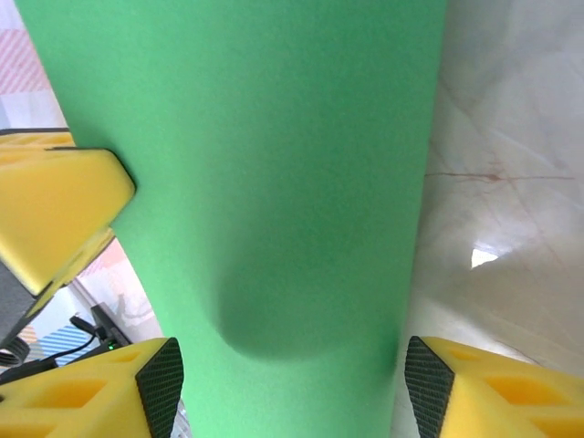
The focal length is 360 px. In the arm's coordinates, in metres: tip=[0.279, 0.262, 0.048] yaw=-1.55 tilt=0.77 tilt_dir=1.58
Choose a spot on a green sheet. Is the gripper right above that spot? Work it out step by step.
Green sheet: pixel (266, 122)
Spot straight below the gripper: (319, 334)
Offset right in the image ≈ -0.014 m
Offset up in the image ≈ 0.056 m
Image right, in the arm's axes = (cos(yaw), sin(yaw)) = (cos(-1.55), sin(-1.55)) = (0.021, -1.000)
Image up, in the arm's axes = (-sin(yaw), cos(yaw)) = (1.000, 0.021)
Move = offset right · image right + offset up · image up = -0.014 · (0.021, -1.000) + 0.056 · (1.000, 0.021) = (0.056, 0.015) m
New position = tip + move = (0.279, 0.262) + (0.056, 0.015) = (0.335, 0.277) m
Length of the move = √(0.056² + 0.015²) = 0.058 m
Lined up (within 0.02 m)? 0.058 ≥ 0.02, so no
